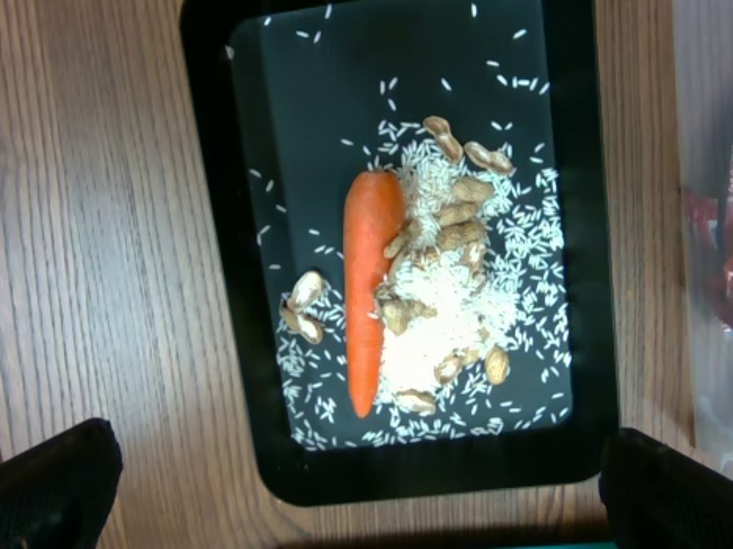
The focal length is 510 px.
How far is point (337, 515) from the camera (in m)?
0.31
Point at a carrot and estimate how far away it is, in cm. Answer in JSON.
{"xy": [376, 202], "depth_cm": 25.4}
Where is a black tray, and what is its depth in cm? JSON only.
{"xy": [545, 455], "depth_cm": 29.0}
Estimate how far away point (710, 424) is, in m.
0.29
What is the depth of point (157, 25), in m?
0.27
